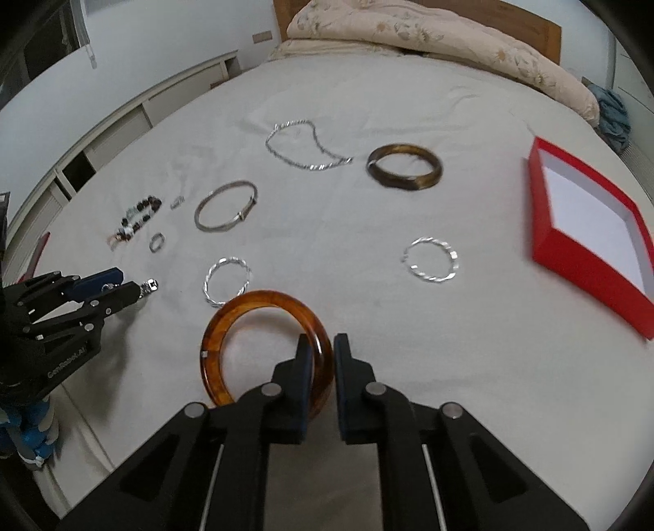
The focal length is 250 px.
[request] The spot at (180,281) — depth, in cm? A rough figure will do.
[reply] 18 cm
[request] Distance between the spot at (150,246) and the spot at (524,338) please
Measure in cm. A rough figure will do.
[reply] 32 cm
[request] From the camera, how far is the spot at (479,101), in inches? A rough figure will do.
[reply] 14 in
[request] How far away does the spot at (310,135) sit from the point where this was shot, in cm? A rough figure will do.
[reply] 28 cm
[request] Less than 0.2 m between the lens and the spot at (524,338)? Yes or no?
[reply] yes
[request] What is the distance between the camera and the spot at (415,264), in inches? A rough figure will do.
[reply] 6 in
